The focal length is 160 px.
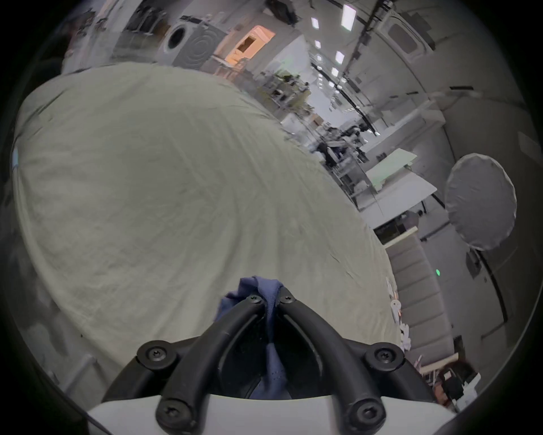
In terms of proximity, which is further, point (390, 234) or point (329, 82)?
point (329, 82)

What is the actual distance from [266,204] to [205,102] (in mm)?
404

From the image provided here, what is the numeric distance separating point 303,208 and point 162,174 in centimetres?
36.1

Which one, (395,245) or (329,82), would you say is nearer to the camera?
(395,245)

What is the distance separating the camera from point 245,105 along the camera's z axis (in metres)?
0.65

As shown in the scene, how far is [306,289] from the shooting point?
11.33 inches

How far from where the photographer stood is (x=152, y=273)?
135 millimetres

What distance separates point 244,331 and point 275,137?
0.72 metres

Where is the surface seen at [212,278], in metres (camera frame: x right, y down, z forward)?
(-0.073, 0.075, 0.183)

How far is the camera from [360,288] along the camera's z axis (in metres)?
0.47

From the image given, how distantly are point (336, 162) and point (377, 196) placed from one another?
135.7 centimetres

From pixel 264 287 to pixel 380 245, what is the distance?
4.911 ft

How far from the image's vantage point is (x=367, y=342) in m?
0.34

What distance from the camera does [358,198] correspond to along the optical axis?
4.11m

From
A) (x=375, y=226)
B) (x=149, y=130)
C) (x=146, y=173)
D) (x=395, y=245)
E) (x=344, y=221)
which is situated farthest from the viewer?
(x=375, y=226)

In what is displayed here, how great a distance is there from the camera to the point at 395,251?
3.780ft

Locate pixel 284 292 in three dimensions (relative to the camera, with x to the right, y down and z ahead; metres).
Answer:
(0.008, 0.047, 0.096)

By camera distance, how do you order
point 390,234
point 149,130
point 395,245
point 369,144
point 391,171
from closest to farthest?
point 149,130 → point 395,245 → point 391,171 → point 390,234 → point 369,144

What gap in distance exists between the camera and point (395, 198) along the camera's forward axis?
108.46 inches

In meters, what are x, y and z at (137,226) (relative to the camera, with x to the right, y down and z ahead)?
(-0.156, 0.010, 0.146)

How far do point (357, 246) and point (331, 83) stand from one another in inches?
297.31

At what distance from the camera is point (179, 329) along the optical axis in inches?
4.82

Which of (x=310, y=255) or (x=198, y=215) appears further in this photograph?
(x=310, y=255)
